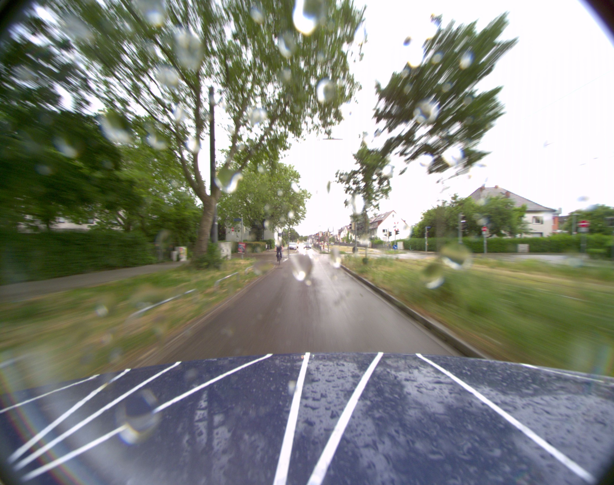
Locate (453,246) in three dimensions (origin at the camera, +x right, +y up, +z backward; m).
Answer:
(19.73, -0.16, -29.25)

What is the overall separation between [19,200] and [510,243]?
39.8 meters

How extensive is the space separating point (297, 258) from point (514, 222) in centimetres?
2841

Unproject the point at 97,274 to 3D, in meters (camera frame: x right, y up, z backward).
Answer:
(-9.42, -1.31, -9.67)

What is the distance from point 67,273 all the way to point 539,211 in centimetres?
5904

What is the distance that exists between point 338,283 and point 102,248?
1076cm

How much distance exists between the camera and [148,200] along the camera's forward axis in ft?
50.8

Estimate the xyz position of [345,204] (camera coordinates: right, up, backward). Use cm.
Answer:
(196, 212, -1125)

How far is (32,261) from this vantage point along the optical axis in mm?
7335

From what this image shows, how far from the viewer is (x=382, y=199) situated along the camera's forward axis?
11.3m

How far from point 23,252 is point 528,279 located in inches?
729

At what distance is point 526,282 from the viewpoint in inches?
328

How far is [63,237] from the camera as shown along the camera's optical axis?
27.4 ft

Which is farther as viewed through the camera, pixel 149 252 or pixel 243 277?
pixel 149 252

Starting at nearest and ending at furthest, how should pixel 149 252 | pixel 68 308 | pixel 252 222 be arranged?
pixel 68 308, pixel 149 252, pixel 252 222

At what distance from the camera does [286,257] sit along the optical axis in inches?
901

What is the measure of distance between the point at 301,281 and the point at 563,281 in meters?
10.2

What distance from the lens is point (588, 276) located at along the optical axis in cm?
891

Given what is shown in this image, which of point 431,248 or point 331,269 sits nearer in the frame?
point 331,269

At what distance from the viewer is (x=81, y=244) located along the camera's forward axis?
8859 millimetres

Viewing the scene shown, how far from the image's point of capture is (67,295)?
610 centimetres

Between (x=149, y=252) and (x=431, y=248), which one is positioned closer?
(x=149, y=252)

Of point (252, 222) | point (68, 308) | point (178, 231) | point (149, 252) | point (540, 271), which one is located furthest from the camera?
point (252, 222)
